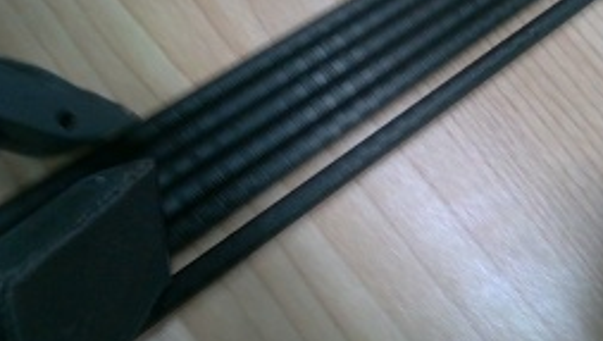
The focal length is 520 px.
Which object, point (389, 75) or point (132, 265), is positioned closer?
point (132, 265)

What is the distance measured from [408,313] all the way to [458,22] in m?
0.062

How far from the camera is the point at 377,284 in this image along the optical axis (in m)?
0.097

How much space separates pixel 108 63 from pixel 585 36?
106 mm

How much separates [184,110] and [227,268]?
33mm

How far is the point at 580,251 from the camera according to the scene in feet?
0.310

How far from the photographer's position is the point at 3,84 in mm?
85

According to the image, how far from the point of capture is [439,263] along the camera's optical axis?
9.7cm

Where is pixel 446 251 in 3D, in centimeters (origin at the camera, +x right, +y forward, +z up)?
(2.8, 9.8, -1.6)

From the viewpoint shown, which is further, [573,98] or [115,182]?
[573,98]

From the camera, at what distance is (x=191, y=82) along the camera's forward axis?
115 mm

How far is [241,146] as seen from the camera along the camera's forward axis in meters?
0.106

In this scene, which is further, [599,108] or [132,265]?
[599,108]

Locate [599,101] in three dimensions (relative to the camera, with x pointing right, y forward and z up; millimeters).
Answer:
(64, 103, 15)

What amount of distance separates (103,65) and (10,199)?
1.29 inches

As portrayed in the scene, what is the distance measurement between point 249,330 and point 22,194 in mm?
52

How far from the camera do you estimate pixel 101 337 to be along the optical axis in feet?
0.238

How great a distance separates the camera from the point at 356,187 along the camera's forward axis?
0.340 ft

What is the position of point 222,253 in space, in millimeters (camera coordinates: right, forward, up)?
(-14, 102, -16)

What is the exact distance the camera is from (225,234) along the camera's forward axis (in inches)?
4.10

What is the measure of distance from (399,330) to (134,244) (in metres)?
0.048
